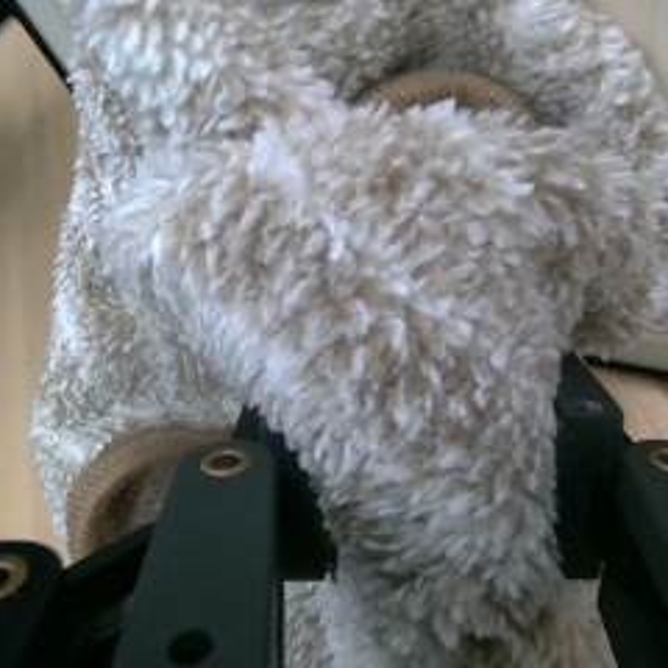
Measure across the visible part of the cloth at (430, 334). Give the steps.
True size: about 10.3 cm
Opposite edges: (54, 334), (666, 334)
Size in the image = 666 - 54 = 612 px
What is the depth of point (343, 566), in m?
0.079
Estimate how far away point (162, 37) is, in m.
0.079
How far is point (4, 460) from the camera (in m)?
0.237
